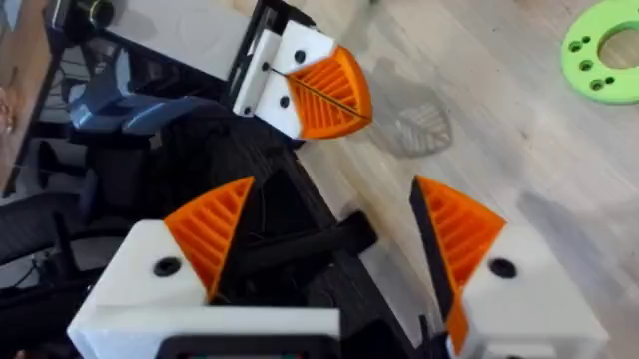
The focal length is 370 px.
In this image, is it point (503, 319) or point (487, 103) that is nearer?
point (503, 319)

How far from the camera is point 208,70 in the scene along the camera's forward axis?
0.299 meters

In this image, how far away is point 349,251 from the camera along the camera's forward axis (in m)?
0.443

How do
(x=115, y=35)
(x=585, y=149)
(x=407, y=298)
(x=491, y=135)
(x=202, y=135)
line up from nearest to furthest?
(x=115, y=35) → (x=585, y=149) → (x=491, y=135) → (x=407, y=298) → (x=202, y=135)

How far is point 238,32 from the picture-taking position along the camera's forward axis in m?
0.298

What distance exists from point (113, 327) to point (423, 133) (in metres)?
0.361

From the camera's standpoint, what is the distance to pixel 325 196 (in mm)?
498

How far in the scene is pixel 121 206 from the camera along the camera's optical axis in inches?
61.94

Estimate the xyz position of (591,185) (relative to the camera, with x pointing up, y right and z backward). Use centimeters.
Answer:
(-1.0, 23.9, -32.5)

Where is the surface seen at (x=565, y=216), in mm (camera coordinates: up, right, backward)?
(-39, 223, -337)

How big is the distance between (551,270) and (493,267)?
0.015 m

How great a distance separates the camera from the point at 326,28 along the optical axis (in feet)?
1.624

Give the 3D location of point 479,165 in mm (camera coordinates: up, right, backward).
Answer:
(10, 162, -381)

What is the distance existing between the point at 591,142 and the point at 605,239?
0.087m

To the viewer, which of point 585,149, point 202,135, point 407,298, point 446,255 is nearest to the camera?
point 446,255

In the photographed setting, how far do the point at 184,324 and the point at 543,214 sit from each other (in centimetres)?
34.3

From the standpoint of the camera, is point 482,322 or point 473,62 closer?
point 482,322

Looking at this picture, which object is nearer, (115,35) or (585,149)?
(115,35)

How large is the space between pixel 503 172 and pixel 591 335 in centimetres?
30.8

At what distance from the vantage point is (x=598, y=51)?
314 mm

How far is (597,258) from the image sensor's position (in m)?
0.323

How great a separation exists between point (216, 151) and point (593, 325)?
1.931 meters

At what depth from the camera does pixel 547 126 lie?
1.132 ft
